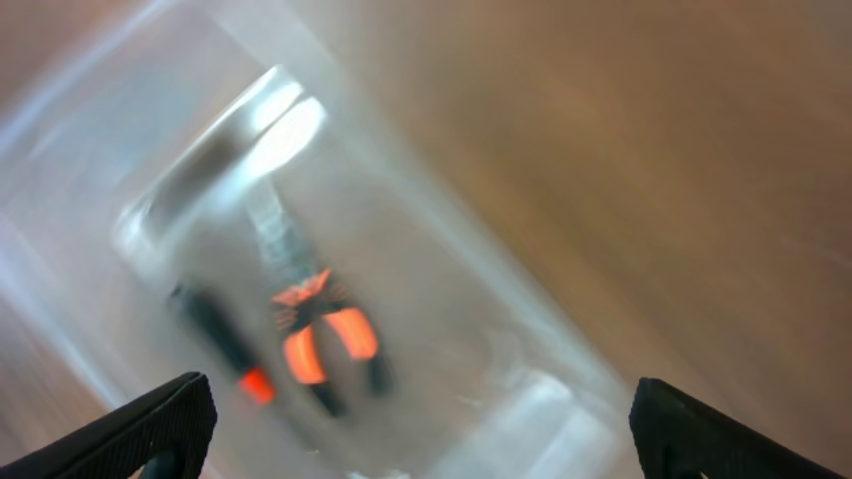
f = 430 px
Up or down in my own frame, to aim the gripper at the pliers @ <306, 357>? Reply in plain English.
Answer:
In gripper coordinates, pointing straight at the pliers @ <306, 357> requires the gripper to move down.
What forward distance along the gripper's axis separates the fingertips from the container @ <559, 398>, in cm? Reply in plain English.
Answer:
In the pointing direction, the distance still to close between the jaws and the container @ <559, 398> is 17 cm.
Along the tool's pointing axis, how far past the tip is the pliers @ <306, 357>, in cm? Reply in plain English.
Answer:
The approach-axis offset between the TCP and the pliers @ <306, 357> is 18 cm.
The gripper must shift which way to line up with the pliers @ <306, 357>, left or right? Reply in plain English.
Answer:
From the hand's current position, the pliers @ <306, 357> is to the left.
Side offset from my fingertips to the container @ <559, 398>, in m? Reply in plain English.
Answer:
The horizontal offset in the image from the tool tip to the container @ <559, 398> is 0.10 m to the right.
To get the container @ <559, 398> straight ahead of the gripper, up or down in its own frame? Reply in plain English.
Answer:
For pointing at the container @ <559, 398>, the required vertical shift in the tool frame is down.
